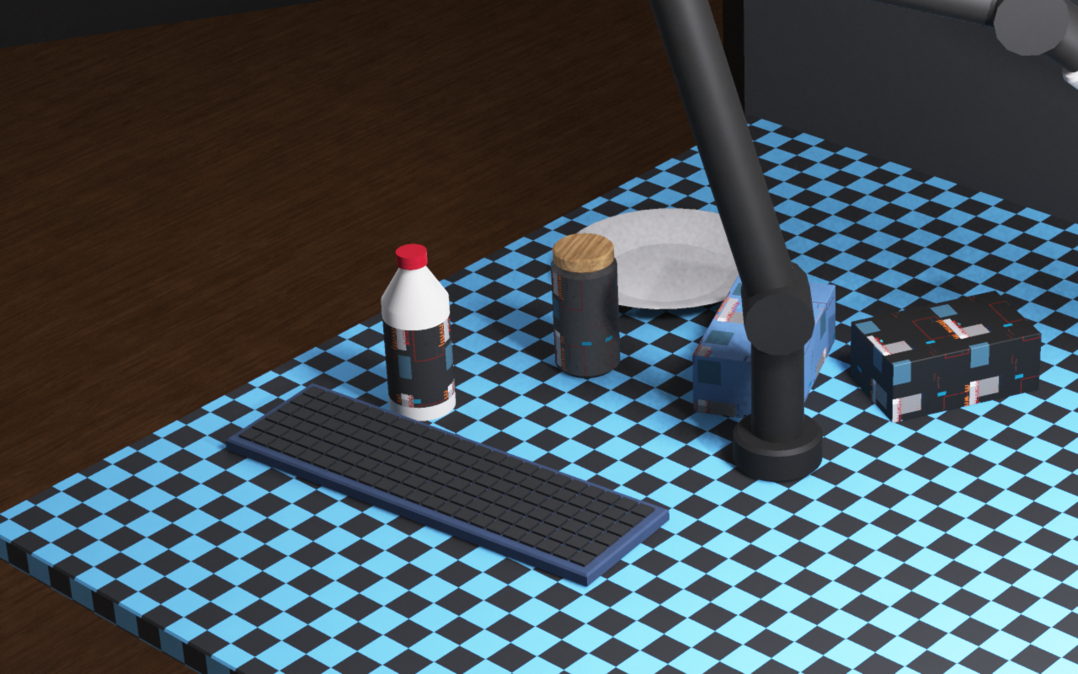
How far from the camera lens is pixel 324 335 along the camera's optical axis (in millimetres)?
4817

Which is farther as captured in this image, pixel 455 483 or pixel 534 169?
pixel 534 169

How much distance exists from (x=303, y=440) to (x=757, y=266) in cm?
48.7

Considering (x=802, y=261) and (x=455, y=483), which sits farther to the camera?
(x=802, y=261)

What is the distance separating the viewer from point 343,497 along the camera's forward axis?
2.69m

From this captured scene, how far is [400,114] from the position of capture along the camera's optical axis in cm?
558.5

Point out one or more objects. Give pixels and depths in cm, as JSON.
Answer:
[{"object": "box", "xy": [945, 355], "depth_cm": 274.6}, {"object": "keyboard", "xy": [450, 483], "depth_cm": 267.1}]

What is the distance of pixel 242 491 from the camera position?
8.877 feet

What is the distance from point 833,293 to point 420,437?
453mm

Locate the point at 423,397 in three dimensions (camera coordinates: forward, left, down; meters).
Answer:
(2.792, 0.114, 0.059)

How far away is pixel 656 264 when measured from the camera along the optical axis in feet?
10.05

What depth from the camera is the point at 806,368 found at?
279.2cm

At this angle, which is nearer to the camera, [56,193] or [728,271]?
[728,271]

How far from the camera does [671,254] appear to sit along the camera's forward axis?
3.08 m

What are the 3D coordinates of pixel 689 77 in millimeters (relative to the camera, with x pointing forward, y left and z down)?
(2493, -132, -227)

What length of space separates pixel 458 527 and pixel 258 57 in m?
3.37

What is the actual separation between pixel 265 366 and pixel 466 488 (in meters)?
2.11

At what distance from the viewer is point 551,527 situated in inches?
102.22
